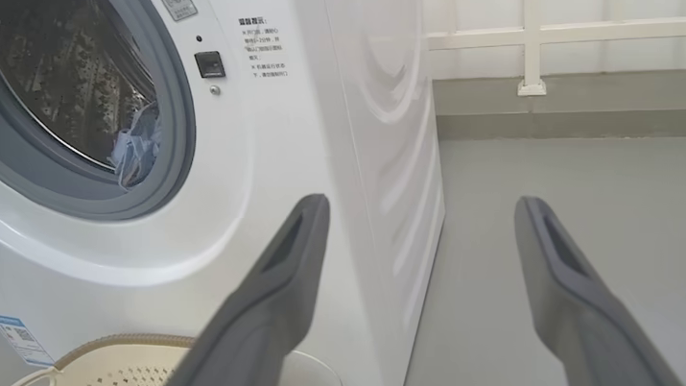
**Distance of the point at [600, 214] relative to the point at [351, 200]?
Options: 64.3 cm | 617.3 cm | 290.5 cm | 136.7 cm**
64.3 cm

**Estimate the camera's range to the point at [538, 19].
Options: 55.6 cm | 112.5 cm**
112.5 cm

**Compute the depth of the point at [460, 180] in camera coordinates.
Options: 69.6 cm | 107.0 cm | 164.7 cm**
107.0 cm

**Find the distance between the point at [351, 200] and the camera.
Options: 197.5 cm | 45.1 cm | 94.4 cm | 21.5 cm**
45.1 cm

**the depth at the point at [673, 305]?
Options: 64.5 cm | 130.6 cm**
64.5 cm

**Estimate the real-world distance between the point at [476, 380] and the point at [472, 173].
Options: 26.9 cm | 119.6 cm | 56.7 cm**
56.7 cm

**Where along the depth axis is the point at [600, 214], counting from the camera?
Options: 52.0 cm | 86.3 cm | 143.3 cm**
86.3 cm

